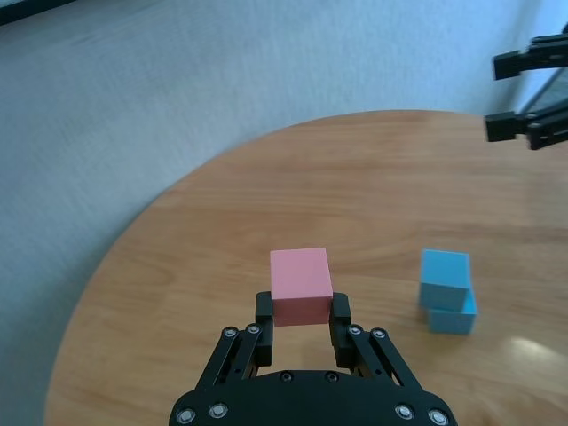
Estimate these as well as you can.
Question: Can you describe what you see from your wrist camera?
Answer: A black gripper at the bottom of the view is holding a pink block over a wooden table with a curved edge. To the right, two blue blocks sit together, one appearing to be stacked on the other. Another black gripper reaches in from the upper right, and a pale bluish surface fills the background.

Question: From the pink block at (301, 286), how far is the spot at (238, 300)? I need it in cm. Number only.
Answer: 17.1

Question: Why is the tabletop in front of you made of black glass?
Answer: It isn't black glass; the tabletop has a light brown wood-grain look.

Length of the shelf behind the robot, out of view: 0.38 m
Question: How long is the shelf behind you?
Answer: 0.38 m

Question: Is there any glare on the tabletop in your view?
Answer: Yes, there is a bright patch of reflected light on the wood near the lower right.

